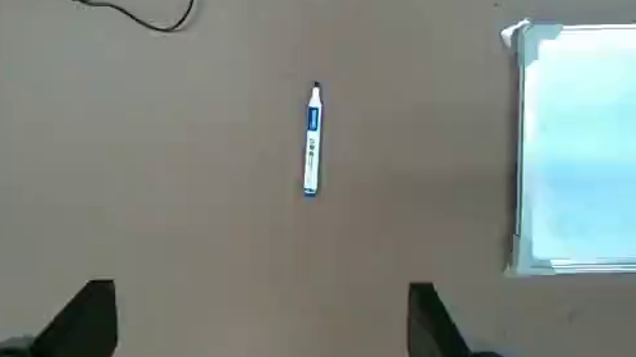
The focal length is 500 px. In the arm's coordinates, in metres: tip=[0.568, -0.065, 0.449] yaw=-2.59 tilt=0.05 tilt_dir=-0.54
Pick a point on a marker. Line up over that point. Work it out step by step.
Marker: pixel (316, 108)
Where the gripper would land: (299, 139)
Gap right in the image: about 0.021 m
Gap up in the image: about 0.038 m
Image right, in the arm's axes = (cos(yaw), sin(yaw)) = (cos(-2.59), sin(-2.59)) = (-0.852, -0.524)
Image up, in the arm's axes = (-sin(yaw), cos(yaw)) = (0.524, -0.852)
Move = gap right * image right + gap up * image up = 0.021 * (-0.852, -0.524) + 0.038 * (0.524, -0.852) = (0.002, -0.043) m
New position = tip + move = (0.568, -0.065) + (0.002, -0.043) = (0.570, -0.108) m
Length of the move = sqrt(0.002^2 + (-0.043)^2) = 0.043 m
Lined up to begin with (within 0.02 m)? 0.043 >= 0.02, so no
